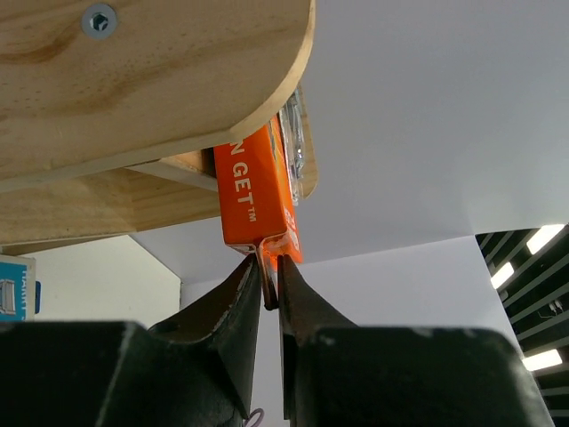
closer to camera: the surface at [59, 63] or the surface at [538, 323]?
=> surface at [59, 63]
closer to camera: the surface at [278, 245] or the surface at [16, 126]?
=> surface at [16, 126]
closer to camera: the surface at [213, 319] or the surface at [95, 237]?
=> surface at [213, 319]
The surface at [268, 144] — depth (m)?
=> 0.143
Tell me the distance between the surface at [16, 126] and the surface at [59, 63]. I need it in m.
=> 0.021
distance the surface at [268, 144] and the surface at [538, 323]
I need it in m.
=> 3.344
